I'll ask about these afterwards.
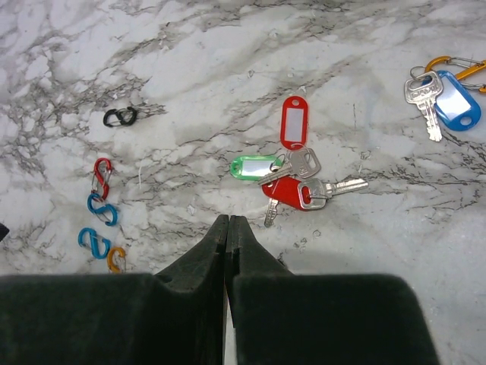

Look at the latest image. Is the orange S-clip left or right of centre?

Right

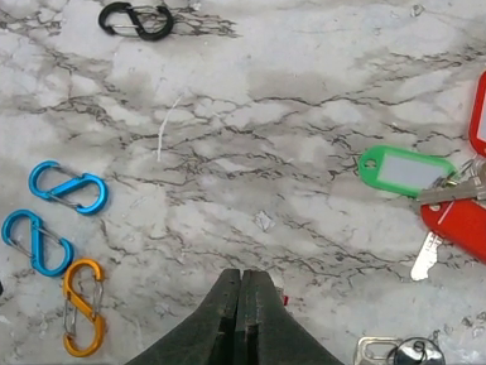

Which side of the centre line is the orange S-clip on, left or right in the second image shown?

Left

